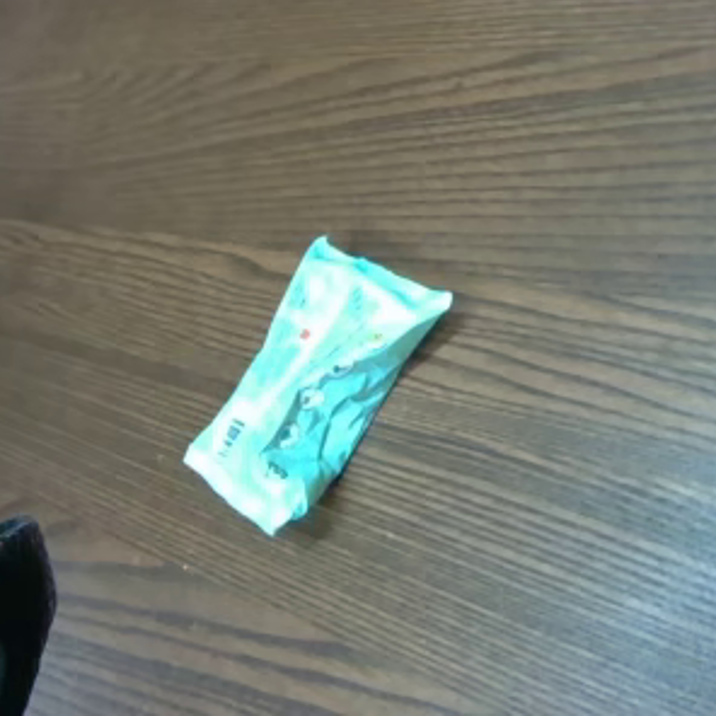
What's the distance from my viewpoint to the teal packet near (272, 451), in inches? About 13.0in.
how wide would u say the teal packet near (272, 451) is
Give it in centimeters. About 5.6cm.
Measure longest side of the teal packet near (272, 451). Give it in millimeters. About 122mm.
